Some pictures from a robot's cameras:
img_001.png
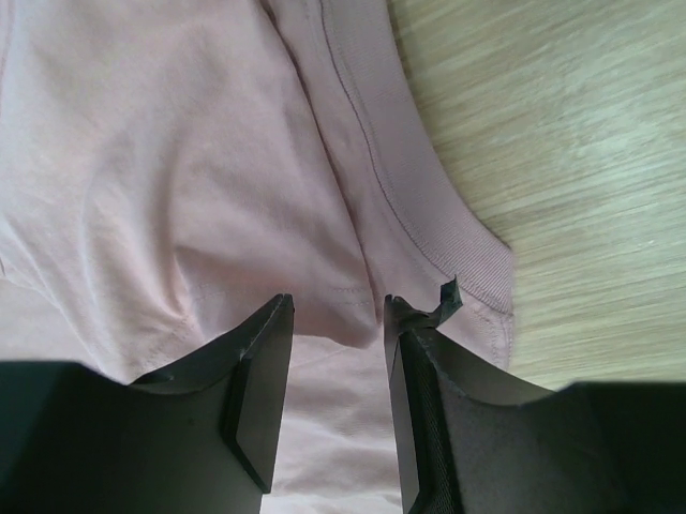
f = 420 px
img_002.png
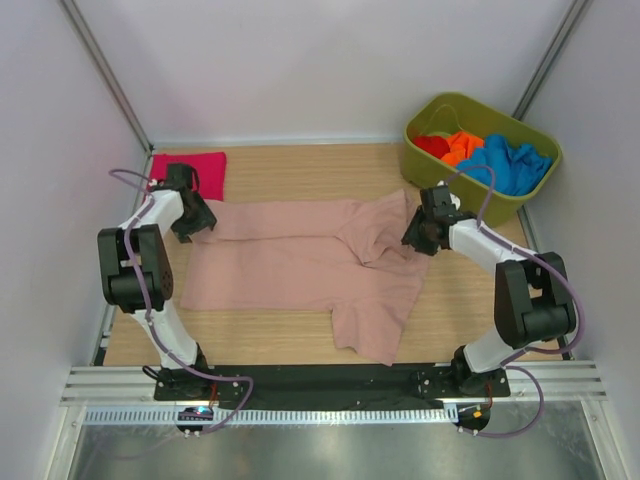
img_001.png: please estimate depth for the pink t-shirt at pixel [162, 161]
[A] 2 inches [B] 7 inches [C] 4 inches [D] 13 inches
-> B
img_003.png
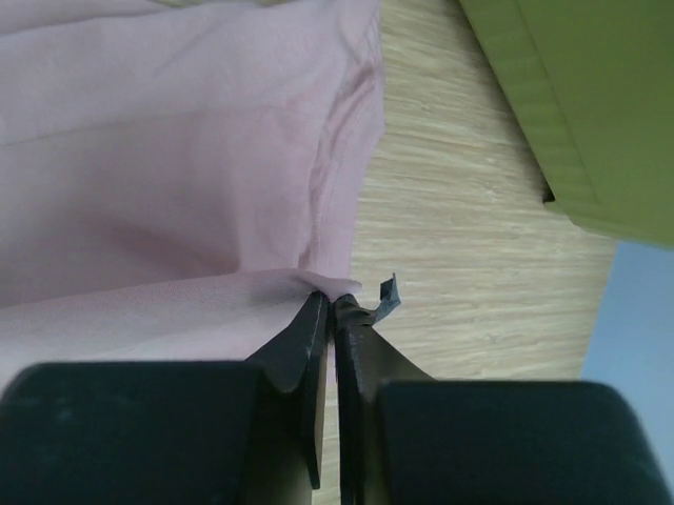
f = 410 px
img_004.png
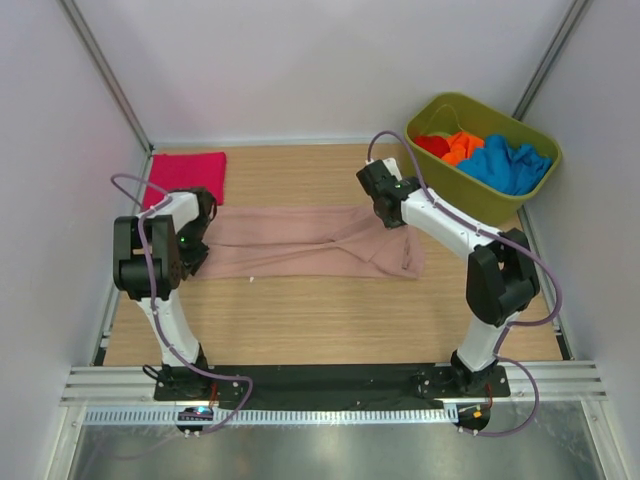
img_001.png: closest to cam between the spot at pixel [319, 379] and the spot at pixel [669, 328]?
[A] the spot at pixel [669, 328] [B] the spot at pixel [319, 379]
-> A
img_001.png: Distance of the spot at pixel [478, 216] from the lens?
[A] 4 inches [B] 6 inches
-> B
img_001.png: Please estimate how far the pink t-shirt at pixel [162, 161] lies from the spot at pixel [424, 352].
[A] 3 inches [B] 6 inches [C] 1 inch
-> B
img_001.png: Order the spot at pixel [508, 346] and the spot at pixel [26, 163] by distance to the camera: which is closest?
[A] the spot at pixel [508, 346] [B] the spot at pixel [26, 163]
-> A
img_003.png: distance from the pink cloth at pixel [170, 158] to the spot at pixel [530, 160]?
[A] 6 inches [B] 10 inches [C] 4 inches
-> B
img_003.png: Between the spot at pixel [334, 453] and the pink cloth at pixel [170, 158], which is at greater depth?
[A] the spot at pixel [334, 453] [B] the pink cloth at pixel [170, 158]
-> A
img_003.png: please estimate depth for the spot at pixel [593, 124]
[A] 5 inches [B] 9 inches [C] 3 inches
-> B
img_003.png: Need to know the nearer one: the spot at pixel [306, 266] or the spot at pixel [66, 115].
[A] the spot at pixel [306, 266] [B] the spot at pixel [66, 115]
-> B
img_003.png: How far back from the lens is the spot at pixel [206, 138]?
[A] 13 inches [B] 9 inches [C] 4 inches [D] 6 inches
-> B
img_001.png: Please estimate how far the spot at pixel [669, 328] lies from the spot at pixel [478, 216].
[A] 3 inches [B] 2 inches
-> A
